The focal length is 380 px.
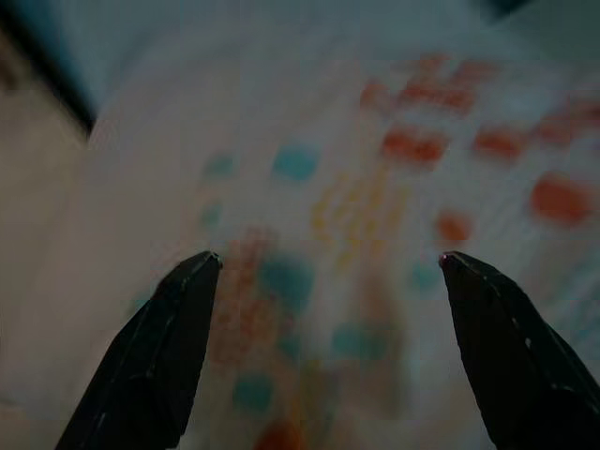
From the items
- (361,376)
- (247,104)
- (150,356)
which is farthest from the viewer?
(247,104)

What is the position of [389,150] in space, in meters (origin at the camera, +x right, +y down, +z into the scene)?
(0.050, -0.043, 0.223)

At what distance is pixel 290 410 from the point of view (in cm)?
16.6

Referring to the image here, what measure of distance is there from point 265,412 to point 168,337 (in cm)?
11.0

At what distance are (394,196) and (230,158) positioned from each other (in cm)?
10.5

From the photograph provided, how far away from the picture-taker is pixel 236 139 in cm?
25.1

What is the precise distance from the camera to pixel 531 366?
71 mm

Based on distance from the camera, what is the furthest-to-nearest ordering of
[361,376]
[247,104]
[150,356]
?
1. [247,104]
2. [361,376]
3. [150,356]

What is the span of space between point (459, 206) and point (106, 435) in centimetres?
17.9

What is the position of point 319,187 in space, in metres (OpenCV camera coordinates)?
(0.009, -0.021, 0.220)

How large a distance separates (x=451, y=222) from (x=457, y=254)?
0.09 metres

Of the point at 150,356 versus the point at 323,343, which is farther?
the point at 323,343

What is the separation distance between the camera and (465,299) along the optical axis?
99mm

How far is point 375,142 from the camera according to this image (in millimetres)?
229

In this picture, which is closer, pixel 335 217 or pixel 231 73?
pixel 335 217

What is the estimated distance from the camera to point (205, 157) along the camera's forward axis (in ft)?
0.81

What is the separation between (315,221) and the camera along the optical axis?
20.8 cm

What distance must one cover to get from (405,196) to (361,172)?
30 mm

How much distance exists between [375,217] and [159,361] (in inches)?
5.91

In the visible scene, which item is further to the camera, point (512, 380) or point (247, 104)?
point (247, 104)

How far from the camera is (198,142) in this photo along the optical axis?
25.4 centimetres

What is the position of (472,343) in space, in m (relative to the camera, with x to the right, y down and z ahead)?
(0.042, 0.029, 0.094)

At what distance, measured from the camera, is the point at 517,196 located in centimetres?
19.2
